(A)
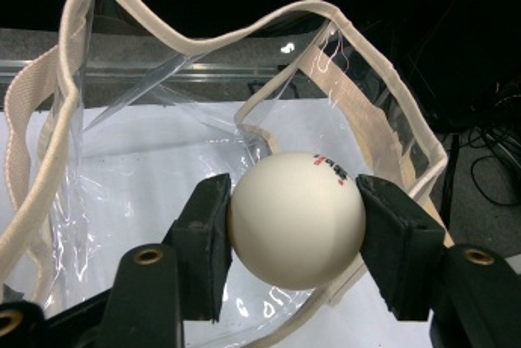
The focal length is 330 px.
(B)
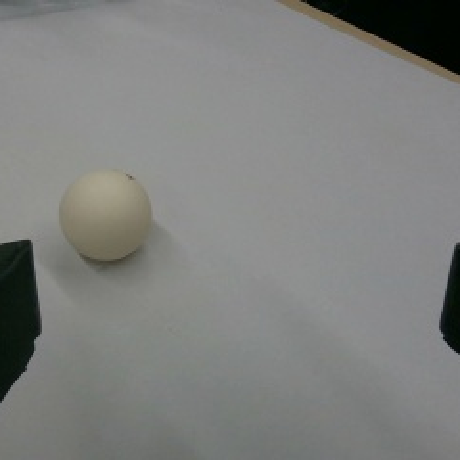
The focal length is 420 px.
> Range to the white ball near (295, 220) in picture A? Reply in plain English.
Looking through the camera, the white ball near (295, 220) in picture A is about 8.3 centimetres away.
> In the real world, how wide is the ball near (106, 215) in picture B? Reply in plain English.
The ball near (106, 215) in picture B measures 3.8 centimetres across.
